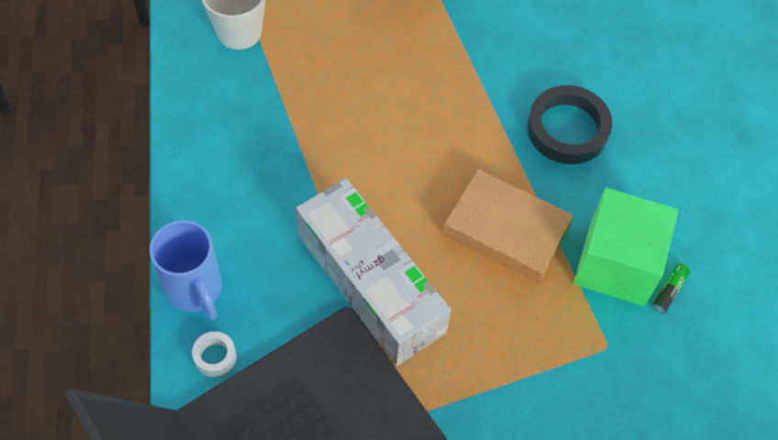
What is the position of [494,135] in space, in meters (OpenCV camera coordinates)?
(0.136, -0.109, 1.385)

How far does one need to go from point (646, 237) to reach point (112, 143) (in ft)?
4.912

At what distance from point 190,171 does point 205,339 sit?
0.235 m

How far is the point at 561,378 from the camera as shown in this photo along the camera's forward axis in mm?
1235

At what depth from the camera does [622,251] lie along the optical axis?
1.215 metres

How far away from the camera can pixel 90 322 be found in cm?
220.0

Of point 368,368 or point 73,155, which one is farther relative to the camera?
point 73,155

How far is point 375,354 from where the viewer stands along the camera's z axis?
122.9 cm

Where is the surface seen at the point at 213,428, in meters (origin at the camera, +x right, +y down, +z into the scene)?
(-0.192, 0.228, 1.183)

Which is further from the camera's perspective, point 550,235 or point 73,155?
point 73,155

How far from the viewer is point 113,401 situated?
106.1 cm

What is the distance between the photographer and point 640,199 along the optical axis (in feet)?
4.094

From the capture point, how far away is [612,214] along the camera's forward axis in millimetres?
1237

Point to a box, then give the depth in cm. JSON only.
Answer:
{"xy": [372, 271], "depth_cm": 121.1}

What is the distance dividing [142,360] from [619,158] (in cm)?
117.1

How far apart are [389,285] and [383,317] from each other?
0.039 metres

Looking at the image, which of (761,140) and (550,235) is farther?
(761,140)

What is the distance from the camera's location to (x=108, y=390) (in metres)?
2.133
